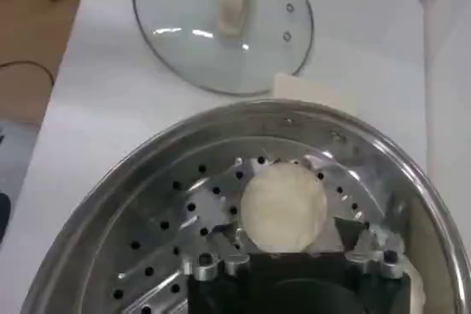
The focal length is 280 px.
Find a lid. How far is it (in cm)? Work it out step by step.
Pixel: (223, 41)
Opposite edges: (150, 48), (310, 48)
Span in the image = 310 − 150 = 160 px
True span ≈ 25.4 cm
Distance from the camera = focal length × true span ÷ span in the image = 280 × 25.4 ÷ 160 = 44.5 cm
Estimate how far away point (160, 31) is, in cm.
40.0
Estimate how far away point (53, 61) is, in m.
0.975
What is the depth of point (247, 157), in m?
0.246
